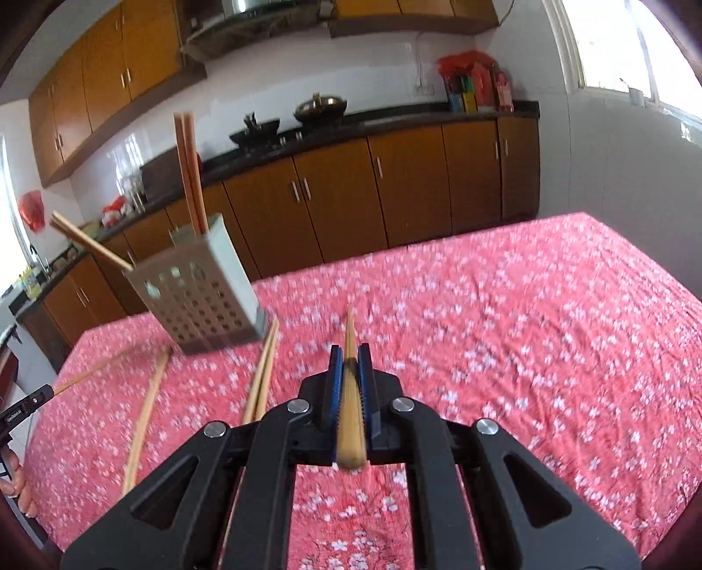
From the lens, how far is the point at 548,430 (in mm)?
145

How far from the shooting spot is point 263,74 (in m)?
1.345

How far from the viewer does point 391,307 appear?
314 millimetres

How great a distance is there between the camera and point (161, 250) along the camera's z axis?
1.316 m

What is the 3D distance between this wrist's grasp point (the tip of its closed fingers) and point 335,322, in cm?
18.4

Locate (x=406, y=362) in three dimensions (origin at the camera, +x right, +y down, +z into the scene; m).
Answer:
(0.052, 0.073, 0.244)

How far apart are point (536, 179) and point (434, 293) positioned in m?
1.768

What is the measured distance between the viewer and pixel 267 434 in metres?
0.061

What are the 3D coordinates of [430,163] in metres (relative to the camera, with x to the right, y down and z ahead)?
(0.429, -0.658, 1.319)

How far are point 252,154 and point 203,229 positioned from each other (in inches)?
53.98

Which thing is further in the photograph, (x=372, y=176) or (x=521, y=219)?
(x=521, y=219)

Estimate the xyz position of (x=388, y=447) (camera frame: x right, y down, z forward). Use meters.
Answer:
(0.010, 0.043, 0.062)

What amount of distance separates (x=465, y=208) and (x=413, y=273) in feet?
4.484

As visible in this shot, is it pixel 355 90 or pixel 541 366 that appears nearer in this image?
pixel 541 366

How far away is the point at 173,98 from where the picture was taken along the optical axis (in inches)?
50.22

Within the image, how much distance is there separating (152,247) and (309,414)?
1.714m

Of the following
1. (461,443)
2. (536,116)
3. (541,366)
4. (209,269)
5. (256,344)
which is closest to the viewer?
(461,443)

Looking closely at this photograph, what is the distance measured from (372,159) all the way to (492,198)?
812 millimetres

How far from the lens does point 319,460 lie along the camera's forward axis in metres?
0.062

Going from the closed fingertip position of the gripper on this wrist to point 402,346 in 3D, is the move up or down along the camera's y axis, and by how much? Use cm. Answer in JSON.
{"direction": "down", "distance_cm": 2.4}

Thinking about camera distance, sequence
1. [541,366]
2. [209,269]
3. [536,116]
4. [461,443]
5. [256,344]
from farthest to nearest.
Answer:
[536,116], [256,344], [209,269], [541,366], [461,443]

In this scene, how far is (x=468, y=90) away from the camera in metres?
1.393

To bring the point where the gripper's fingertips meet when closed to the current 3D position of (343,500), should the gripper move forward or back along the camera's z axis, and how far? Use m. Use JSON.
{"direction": "forward", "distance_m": 0.019}

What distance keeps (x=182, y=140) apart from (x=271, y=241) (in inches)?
52.35

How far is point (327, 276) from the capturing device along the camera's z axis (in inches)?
15.59

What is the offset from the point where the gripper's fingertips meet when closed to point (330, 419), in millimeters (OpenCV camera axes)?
(-7, 2, -59)

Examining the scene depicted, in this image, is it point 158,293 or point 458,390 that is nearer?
point 458,390
